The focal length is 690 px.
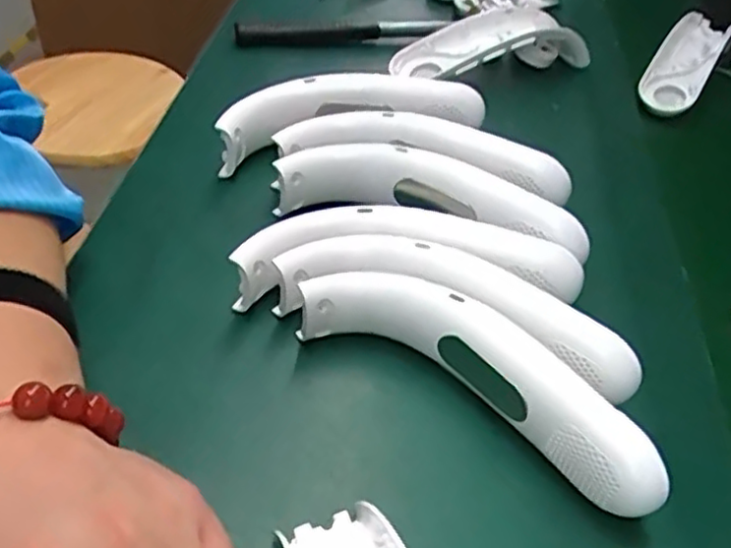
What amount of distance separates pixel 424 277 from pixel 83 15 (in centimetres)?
133.8

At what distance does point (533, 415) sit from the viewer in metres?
0.339

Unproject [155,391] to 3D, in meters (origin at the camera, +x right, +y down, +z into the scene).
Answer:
(-0.114, 0.064, 0.383)

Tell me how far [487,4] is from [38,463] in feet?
1.963

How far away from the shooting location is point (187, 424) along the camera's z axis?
0.367 metres

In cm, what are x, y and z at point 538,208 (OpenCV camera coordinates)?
(10.6, -4.0, 42.3)

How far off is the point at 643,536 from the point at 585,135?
38.8cm

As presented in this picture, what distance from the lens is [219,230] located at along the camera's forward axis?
0.458m

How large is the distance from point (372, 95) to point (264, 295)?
0.187m

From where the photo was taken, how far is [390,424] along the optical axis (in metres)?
0.367

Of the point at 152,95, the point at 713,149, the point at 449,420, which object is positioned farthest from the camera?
the point at 152,95

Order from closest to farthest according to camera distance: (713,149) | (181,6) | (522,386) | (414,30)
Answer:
(522,386) < (713,149) < (414,30) < (181,6)

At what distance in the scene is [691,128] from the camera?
61.7 cm

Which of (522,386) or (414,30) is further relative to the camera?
(414,30)

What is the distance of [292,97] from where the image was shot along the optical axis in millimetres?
504

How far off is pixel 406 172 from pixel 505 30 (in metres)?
0.248

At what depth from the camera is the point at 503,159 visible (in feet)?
1.520

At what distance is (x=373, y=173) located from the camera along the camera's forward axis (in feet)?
1.502

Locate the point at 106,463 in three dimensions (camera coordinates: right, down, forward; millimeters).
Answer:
(-94, 69, 255)

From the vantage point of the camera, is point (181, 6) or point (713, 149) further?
point (181, 6)

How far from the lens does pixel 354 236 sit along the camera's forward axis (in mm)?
393

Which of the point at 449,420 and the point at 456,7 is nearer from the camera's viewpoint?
the point at 449,420

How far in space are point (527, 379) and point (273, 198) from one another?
9.03 inches
